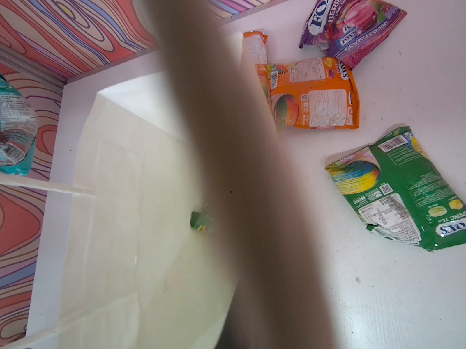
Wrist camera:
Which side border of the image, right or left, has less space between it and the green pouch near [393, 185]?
right

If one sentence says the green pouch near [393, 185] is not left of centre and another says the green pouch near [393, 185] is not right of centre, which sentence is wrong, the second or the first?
the second

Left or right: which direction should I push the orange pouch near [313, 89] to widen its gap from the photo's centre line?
right

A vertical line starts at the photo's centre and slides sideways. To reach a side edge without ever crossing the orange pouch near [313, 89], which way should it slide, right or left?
left

